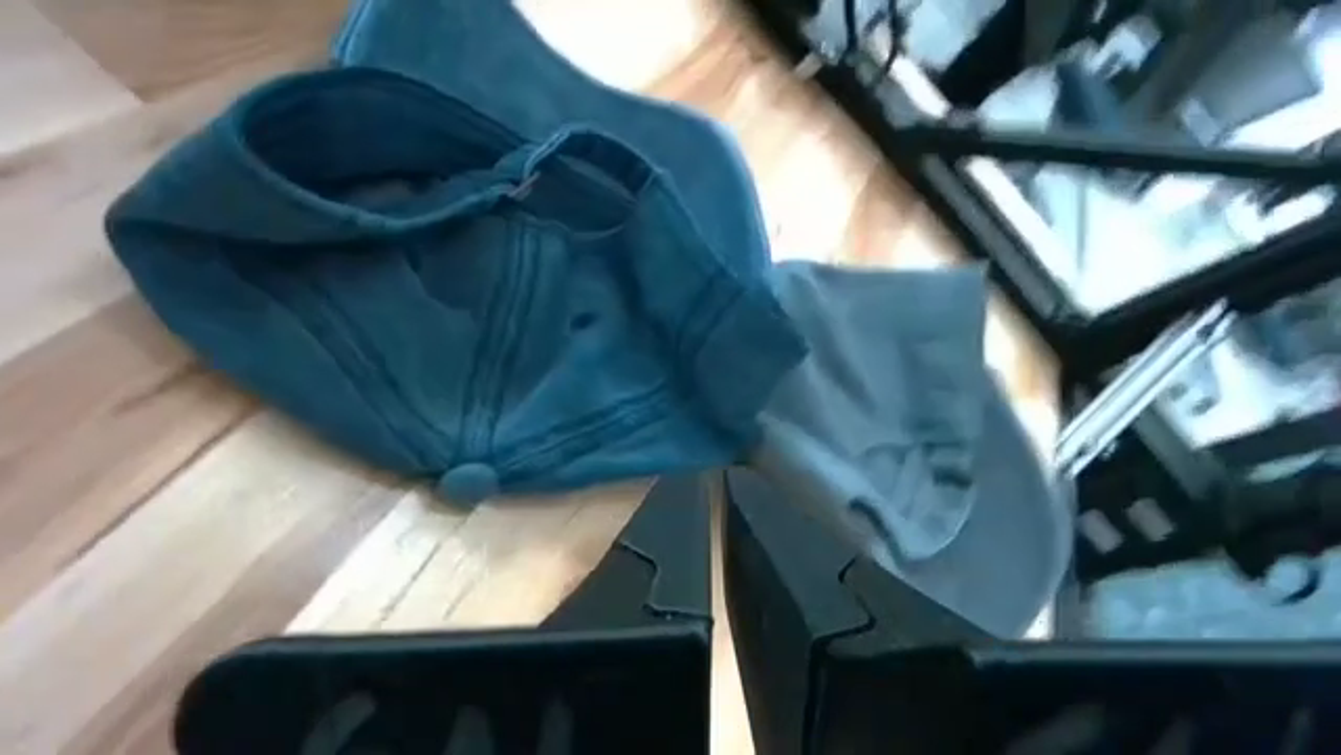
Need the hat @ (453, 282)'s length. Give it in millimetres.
188 mm

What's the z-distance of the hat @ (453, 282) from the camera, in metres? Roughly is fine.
0.22 m

